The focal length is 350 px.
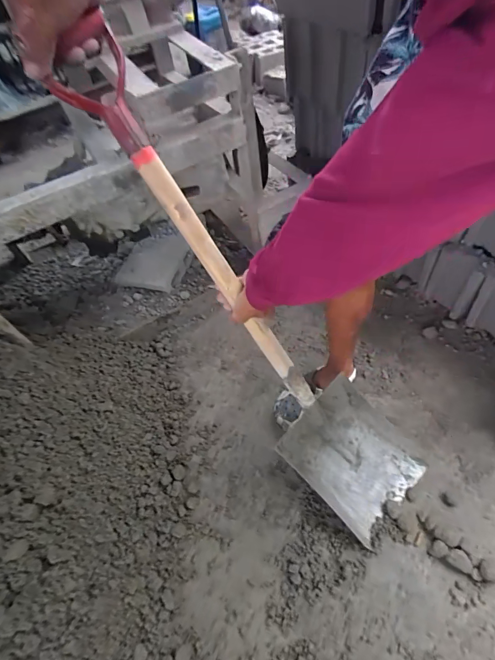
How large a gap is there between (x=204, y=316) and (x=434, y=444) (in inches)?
29.83

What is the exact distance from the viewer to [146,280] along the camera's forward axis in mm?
1226

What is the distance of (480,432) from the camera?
2.771 feet

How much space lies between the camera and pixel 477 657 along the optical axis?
63.2 centimetres

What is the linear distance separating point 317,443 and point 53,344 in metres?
0.783

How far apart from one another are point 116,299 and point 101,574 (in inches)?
31.65

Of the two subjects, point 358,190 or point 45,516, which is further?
point 45,516

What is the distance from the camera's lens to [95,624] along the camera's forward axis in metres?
0.652

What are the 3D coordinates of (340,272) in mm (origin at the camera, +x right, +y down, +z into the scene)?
(98, -61, 367)

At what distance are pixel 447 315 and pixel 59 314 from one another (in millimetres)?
1259

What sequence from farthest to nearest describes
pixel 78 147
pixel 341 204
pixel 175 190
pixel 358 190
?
pixel 78 147
pixel 175 190
pixel 341 204
pixel 358 190

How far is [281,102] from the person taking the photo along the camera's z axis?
2.236 metres

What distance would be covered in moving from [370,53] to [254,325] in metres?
0.775

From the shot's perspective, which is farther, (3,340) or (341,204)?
(3,340)

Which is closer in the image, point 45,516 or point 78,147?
point 45,516

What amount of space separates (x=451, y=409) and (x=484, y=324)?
0.277 metres

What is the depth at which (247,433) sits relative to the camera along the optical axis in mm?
913

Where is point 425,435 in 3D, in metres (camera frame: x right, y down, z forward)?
(0.438, 0.258, 0.866)

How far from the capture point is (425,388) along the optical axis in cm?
93.5

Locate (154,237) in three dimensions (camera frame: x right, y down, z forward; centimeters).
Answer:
(-35.4, -35.3, 131.6)

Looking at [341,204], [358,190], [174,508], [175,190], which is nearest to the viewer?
[358,190]

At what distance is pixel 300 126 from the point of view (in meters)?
1.308

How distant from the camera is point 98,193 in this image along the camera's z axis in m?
0.800
